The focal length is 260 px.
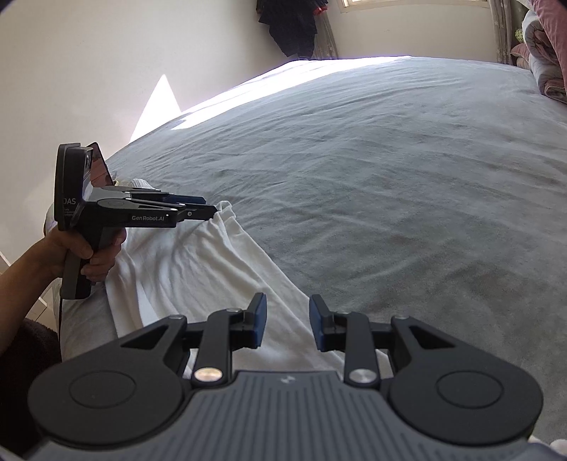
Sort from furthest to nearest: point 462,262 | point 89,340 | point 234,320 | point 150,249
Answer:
point 150,249
point 89,340
point 462,262
point 234,320

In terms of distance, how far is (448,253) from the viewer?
178 mm

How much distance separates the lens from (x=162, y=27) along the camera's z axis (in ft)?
4.342

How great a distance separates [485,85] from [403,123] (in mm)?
460

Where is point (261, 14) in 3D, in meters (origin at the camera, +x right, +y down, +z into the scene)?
(-0.227, -2.069, 1.817)

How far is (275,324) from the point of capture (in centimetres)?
17.8

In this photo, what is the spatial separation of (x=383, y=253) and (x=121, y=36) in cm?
204.4

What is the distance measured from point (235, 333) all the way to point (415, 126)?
41.8 centimetres

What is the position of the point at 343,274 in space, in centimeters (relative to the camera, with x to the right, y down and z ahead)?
(4.4, 3.0, 19.9)

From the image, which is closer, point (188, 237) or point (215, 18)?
point (188, 237)

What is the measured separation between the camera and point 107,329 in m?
0.214

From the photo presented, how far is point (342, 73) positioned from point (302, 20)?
1515mm

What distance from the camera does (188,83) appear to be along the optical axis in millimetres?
1659

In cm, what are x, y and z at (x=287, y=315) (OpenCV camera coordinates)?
(0.1, 5.6, 18.1)

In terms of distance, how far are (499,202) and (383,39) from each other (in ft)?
8.160

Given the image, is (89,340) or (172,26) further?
(172,26)

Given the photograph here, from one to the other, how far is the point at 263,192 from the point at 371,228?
0.154 meters

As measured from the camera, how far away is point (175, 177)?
1.524 feet

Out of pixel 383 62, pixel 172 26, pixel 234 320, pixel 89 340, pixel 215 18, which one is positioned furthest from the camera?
pixel 215 18

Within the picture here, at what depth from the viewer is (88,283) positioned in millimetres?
252

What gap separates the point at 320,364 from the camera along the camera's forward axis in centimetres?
14.7

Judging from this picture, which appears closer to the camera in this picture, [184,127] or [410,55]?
[184,127]

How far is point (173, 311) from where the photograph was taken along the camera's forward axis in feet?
0.691
